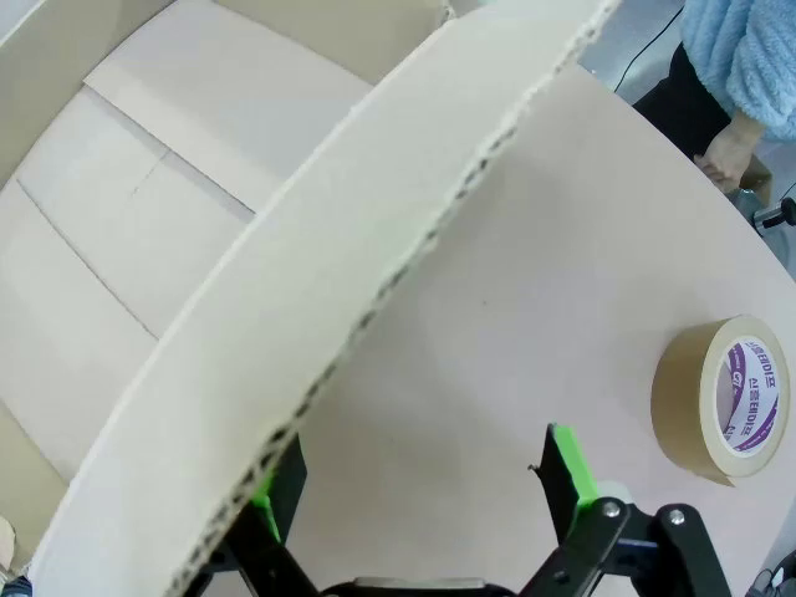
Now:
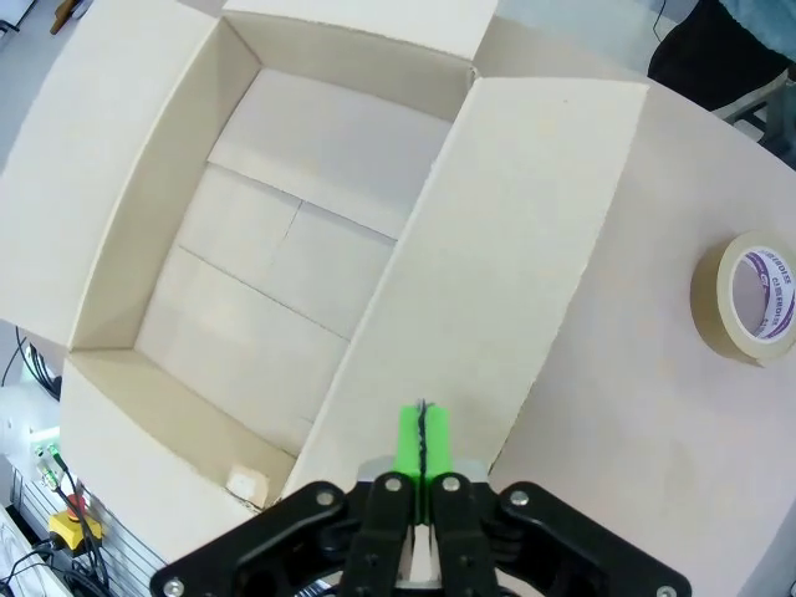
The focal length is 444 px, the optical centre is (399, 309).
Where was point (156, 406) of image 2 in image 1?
out of view
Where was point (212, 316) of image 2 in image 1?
[23, 278]
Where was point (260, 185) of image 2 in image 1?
[128, 123]
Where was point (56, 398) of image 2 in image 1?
out of view
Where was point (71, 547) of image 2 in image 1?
out of view
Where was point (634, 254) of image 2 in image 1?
[594, 318]
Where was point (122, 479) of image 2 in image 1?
out of view
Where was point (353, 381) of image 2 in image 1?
[139, 420]
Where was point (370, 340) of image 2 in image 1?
[177, 357]
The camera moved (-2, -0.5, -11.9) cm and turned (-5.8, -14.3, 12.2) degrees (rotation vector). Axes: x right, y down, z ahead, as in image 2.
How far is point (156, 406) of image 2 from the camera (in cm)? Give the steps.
Match in image 1: out of view, so can't triangulate
Depth ≈ 35.0 cm
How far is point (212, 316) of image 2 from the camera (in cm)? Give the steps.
Match in image 1: (23, 278)
Lens distortion: too large to triangulate
Depth ≈ 41.4 cm
